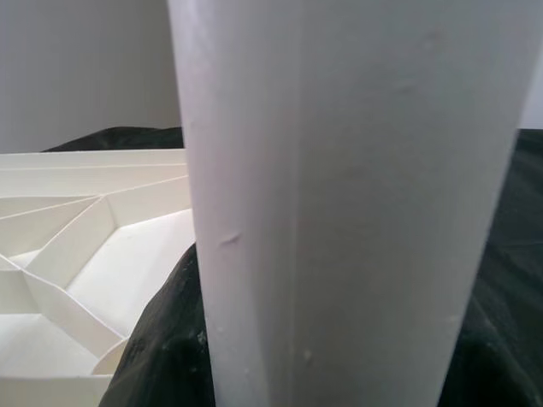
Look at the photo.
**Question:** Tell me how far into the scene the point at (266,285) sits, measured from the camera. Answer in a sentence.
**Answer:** The point at (266,285) is at a depth of 5.6 centimeters.

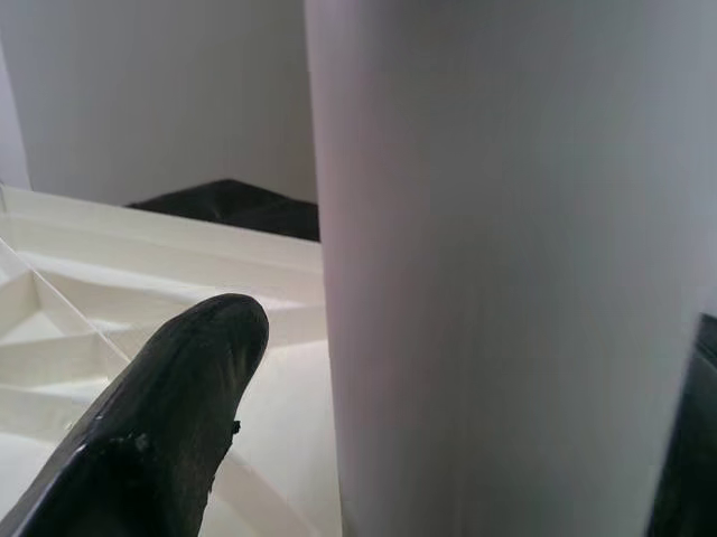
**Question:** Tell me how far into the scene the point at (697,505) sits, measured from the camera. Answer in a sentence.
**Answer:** The point at (697,505) is at a depth of 5.9 centimeters.

